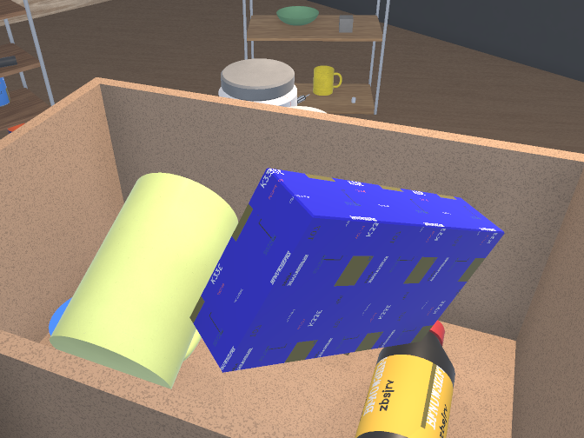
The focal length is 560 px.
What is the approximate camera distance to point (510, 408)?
409 mm

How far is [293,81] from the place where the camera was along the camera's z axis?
0.541m

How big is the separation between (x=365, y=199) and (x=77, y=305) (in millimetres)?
162

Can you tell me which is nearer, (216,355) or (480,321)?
(216,355)

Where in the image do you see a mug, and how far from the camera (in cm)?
(149, 280), 29.7 cm

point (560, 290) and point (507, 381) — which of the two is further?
point (507, 381)

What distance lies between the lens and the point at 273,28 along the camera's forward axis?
2249mm

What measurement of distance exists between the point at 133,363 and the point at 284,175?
126mm

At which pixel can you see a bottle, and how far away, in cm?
(410,391), 35.5 cm

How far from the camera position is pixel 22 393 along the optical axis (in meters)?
0.245

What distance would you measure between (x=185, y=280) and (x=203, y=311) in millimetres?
33

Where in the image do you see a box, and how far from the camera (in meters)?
(336, 269), 0.268 meters

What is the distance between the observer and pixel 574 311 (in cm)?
30.3

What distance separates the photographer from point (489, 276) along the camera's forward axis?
0.431 meters

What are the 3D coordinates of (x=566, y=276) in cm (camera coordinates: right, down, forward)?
(16.1, 3.4, 34.0)

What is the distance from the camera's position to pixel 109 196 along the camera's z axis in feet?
1.630

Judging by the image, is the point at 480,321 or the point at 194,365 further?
the point at 480,321

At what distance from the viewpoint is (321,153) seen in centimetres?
41.7

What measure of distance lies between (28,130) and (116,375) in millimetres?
236

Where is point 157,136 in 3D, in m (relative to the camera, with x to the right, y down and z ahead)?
(-0.112, -0.069, 0.460)
